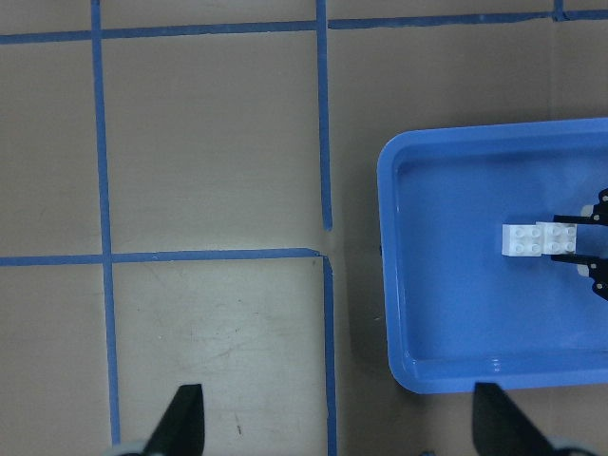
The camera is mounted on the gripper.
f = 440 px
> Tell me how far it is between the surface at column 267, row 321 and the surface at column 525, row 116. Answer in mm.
351 millimetres
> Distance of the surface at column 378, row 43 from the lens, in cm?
46 centimetres
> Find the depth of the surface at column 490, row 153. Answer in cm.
46 centimetres
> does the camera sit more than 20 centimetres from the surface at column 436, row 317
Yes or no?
yes
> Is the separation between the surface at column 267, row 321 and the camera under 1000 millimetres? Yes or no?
yes
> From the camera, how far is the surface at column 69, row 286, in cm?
49 centimetres
